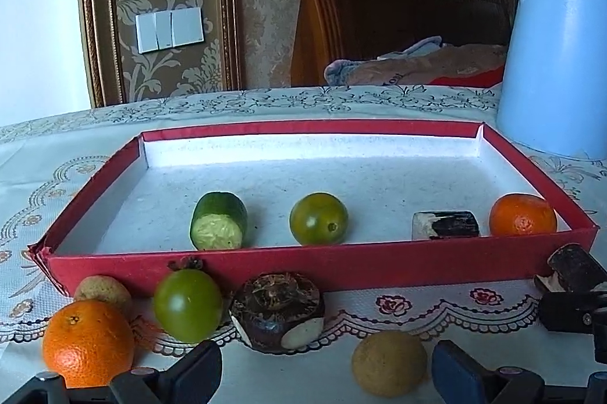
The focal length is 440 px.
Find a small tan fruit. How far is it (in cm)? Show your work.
Position in the image: (389, 361)
Edge pixels: (389, 330), (389, 397)
Size in pixels = 397 - 330 = 67 px
Physical size ≈ 2.7 cm
Distance = focal length · physical size / size in pixels = 440 · 2.7 / 67 = 17.7 cm
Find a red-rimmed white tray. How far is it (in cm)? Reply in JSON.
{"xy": [123, 227], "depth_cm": 28.5}
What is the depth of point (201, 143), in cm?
36.6
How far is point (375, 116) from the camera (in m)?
0.500
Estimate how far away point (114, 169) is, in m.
0.310
